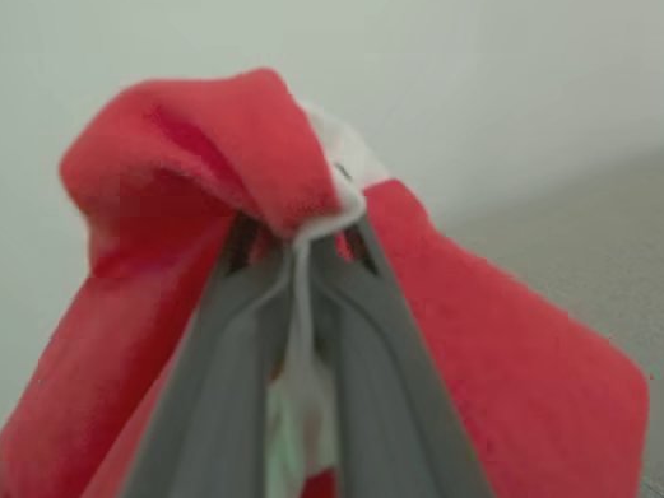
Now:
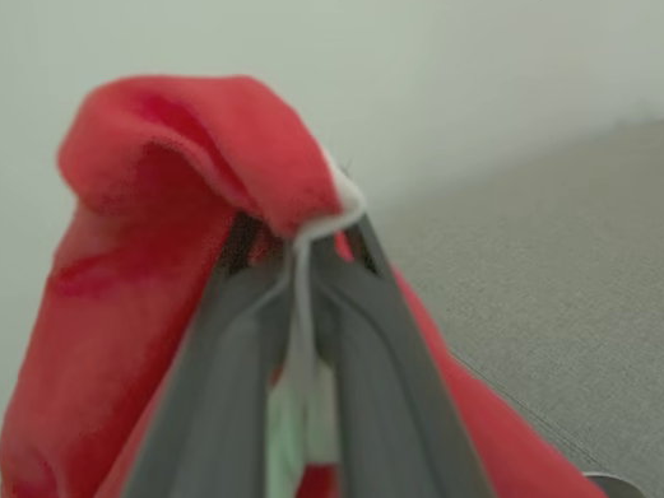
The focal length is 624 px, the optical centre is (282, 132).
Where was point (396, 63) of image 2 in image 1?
[448, 78]
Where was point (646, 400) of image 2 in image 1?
out of view
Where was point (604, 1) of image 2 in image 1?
[659, 16]
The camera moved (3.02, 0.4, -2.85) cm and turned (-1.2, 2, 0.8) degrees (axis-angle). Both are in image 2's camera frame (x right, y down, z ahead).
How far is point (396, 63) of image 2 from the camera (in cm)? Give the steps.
Same point in image 1: (448, 78)
Lens distortion: small
Without the rotation = (448, 78) rotated by (1.2, -2, -0.8) degrees = (424, 63)
Disparity in x = 424 − 396 = 28 px
Pixels from centre = 424 − 282 = 142 px
Depth = (focal length × move right − pixels from centre × move ahead) / disparity = (624 × 3.02 − 142 × (-2.85)) / 28 = (1884.48 − (-404.7)) / 28 = 2289.18 / 28 = 81.8 cm
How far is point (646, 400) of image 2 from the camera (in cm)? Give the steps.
Same point in image 1: out of view, so can't triangulate
Depth ≈ 47.2 cm
